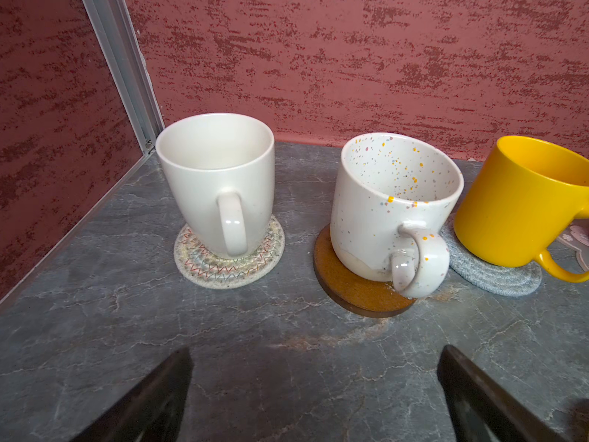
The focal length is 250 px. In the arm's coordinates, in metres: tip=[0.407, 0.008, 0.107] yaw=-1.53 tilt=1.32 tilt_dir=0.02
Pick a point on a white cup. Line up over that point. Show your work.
White cup: at (400, 181)
Spot straight below the gripper: (302, 425)
Error right in the picture ≈ 0.084 m
Error up in the picture ≈ 0.161 m
Picture right, in the arm's axes = (cos(yaw), sin(yaw)) = (cos(-1.53), sin(-1.53)) = (0.041, -0.999)
Picture up, in the arm's axes = (-sin(yaw), cos(yaw)) = (0.999, 0.041)
Move = error right * picture right + error up * picture up = 0.084 * (0.041, -0.999) + 0.161 * (0.999, 0.041) = (0.164, -0.077) m
Target = tip + move = (0.407, 0.008) + (0.164, -0.077) = (0.571, -0.069) m
Distance to move = sqrt(0.164^2 + (-0.077)^2) = 0.181 m
Lined up to begin with (within 0.02 m)? 0.181 >= 0.02, so no
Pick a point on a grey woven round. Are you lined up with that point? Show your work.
Grey woven round: at (511, 281)
Spot straight below the gripper: (302, 425)
Error right in the picture ≈ 0.200 m
Error up in the picture ≈ 0.106 m
Picture right, in the arm's axes = (cos(yaw), sin(yaw)) = (cos(-1.53), sin(-1.53)) = (0.041, -0.999)
Picture up, in the arm's axes = (-sin(yaw), cos(yaw)) = (0.999, 0.041)
Move = error right * picture right + error up * picture up = 0.200 * (0.041, -0.999) + 0.106 * (0.999, 0.041) = (0.114, -0.195) m
Target = tip + move = (0.407, 0.008) + (0.114, -0.195) = (0.521, -0.187) m
Distance to move = sqrt(0.114^2 + (-0.195)^2) = 0.226 m
Lined up (within 0.02 m)? 0.226 >= 0.02, so no
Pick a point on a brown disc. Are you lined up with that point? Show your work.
Brown disc: at (367, 297)
Spot straight below the gripper: (302, 425)
Error right in the picture ≈ 0.052 m
Error up in the picture ≈ 0.080 m
Picture right, in the arm's axes = (cos(yaw), sin(yaw)) = (cos(-1.53), sin(-1.53)) = (0.041, -0.999)
Picture up, in the arm's axes = (-sin(yaw), cos(yaw)) = (0.999, 0.041)
Move = error right * picture right + error up * picture up = 0.052 * (0.041, -0.999) + 0.080 * (0.999, 0.041) = (0.082, -0.049) m
Target = tip + move = (0.407, 0.008) + (0.082, -0.049) = (0.489, -0.041) m
Distance to move = sqrt(0.082^2 + (-0.049)^2) = 0.096 m
Lined up (within 0.02 m)? 0.096 >= 0.02, so no
